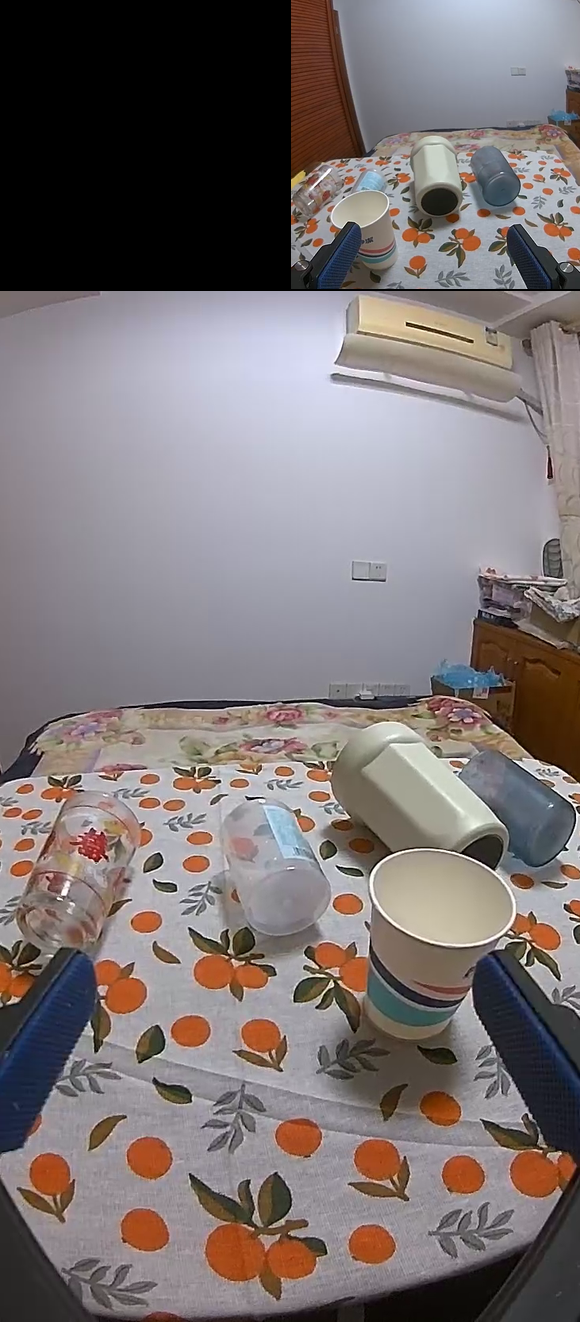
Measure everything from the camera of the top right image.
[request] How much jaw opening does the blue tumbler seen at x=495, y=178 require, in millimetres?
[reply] 58 millimetres
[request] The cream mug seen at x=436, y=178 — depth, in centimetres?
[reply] 27.8 centimetres
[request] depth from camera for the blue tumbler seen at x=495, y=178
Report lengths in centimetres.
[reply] 28.4 centimetres
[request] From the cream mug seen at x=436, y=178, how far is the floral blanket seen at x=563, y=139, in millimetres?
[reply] 1156 millimetres
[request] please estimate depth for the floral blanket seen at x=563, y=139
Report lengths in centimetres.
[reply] 107.0 centimetres
